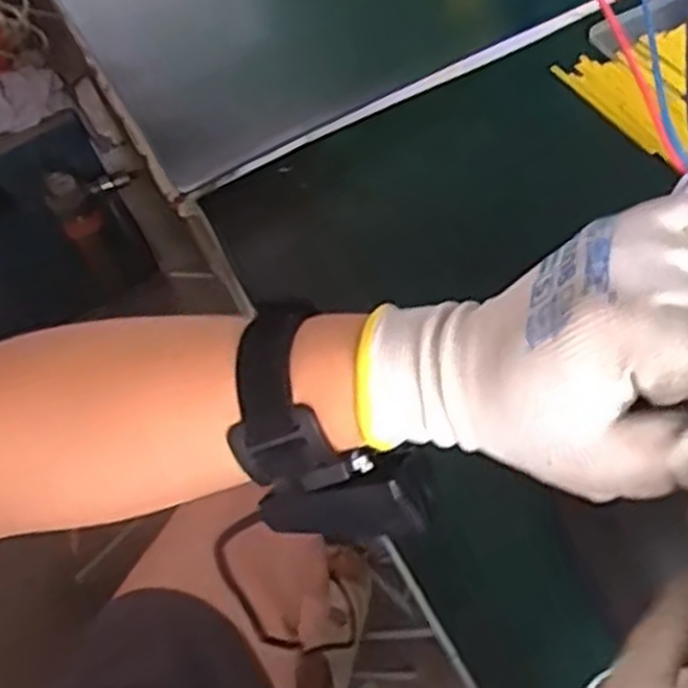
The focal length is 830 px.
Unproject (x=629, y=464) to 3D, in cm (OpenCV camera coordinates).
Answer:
(8.6, 3.5, 24.9)

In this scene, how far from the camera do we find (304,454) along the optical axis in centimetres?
31.6

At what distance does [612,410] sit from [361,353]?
9.3cm

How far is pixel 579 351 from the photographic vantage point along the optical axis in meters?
0.243

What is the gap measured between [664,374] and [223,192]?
389mm

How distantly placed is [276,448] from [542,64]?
408 millimetres

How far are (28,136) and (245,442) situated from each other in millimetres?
1026

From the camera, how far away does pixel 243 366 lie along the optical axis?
1.064ft

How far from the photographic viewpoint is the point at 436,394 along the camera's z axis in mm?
297

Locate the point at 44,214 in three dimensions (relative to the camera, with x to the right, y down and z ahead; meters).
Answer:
(-0.424, -0.192, 1.226)

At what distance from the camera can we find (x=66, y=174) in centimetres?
121.1

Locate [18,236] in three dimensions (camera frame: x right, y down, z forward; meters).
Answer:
(-0.460, -0.161, 1.232)

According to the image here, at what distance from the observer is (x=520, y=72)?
59.1cm

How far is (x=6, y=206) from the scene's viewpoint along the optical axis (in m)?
1.213

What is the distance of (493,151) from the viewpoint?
1.880 ft

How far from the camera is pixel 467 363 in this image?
28.3 cm

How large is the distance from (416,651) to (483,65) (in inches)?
31.94
